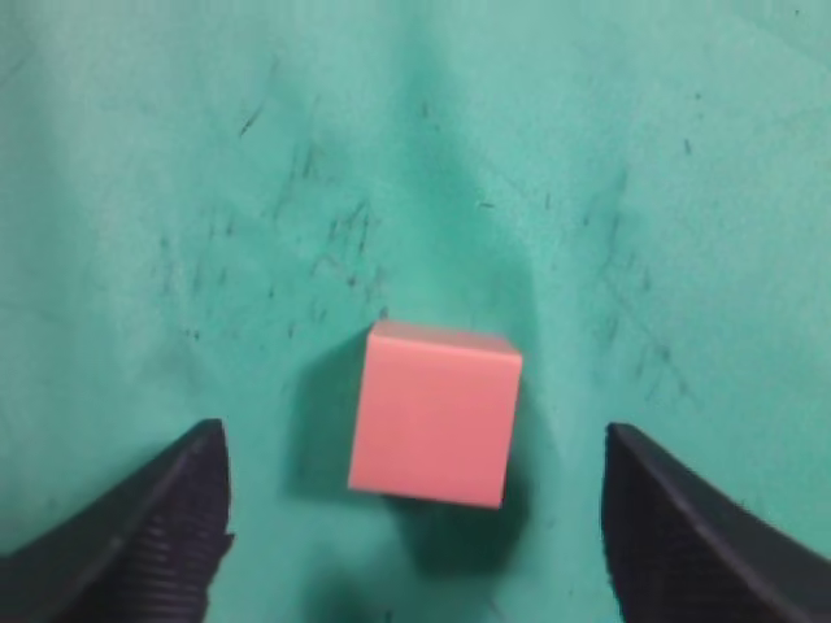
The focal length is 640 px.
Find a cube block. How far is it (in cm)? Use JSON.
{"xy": [435, 415], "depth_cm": 12.3}
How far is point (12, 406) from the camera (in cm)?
15.1
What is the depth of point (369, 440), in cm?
12.3
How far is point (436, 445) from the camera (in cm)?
12.3
